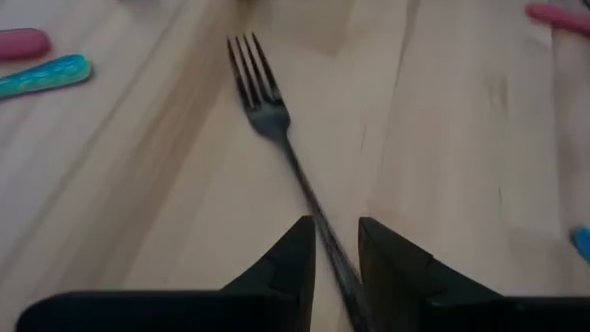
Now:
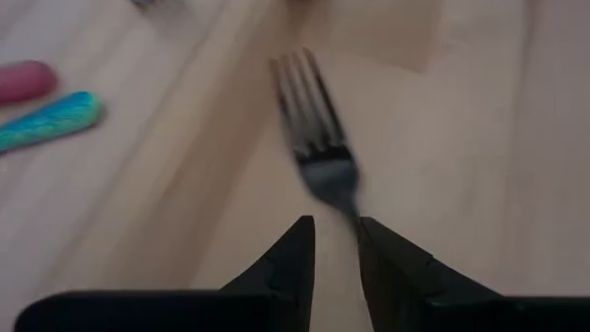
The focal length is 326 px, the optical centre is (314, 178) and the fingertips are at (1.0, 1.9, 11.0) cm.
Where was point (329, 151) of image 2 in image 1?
[269, 103]
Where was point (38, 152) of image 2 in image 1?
[40, 99]
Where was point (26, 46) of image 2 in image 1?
[21, 17]
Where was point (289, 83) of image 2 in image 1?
[240, 55]
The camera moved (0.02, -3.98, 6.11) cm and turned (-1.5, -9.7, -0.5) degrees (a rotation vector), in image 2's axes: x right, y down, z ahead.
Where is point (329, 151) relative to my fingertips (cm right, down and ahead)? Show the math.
Same point in image 1: (269, 103)
Lens distortion: small
With the camera's turn undone = (269, 103) rotated by (1.5, 9.7, 0.5) degrees = (325, 94)
Parallax in y = 94 - 151 = -57 px
Pixels from centre = 94 - 178 = -84 px
Depth = (focal length * move down - pixels from centre * move ahead) / parallax = (326 * (-3.98) - (-84) * 6.11) / (-57) = (-1297.48 - (-513.24)) / (-57) = -784.24 / (-57) = 13.8 cm
Right of the camera = (x - centre x) * depth / focal length = (329 - 314) * 13.8 / 326 = 0.6 cm
Down from the camera = (y - centre y) * depth / focal length = (151 - 178) * 13.8 / 326 = -1.1 cm
From the fingertips = (right, down, depth) - fingertips = (0.6, -1.1, 13.8) - (1.0, 1.9, 11.0) = (-0.4, -3.0, 2.8) cm
Would closing now pinch that exact spot? no
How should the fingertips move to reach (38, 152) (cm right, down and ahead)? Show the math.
Same point in image 1: (40, 99)
Lens distortion: small
With the camera's turn undone = (40, 99) rotated by (1.5, 9.7, 0.5) degrees = (122, 97)
Parallax in x = 122 - 38 = 84 px
Pixels from centre = 122 - 314 = -192 px
Depth = (focal length * move right - pixels from centre * move ahead) / parallax = (326 * 0.02 - (-192) * 6.11) / 84 = (6.52 - (-1173.12)) / 84 = 1179.64 / 84 = 14.0 cm
Right of the camera = (x - centre x) * depth / focal length = (38 - 314) * 14.0 / 326 = -11.9 cm
Down from the camera = (y - centre y) * depth / focal length = (152 - 178) * 14.0 / 326 = -1.1 cm
From the fingertips = (right, down, depth) - fingertips = (-11.9, -1.1, 14.0) - (1.0, 1.9, 11.0) = (-12.9, -3.0, 3.0) cm
Would closing now pinch that exact spot? no
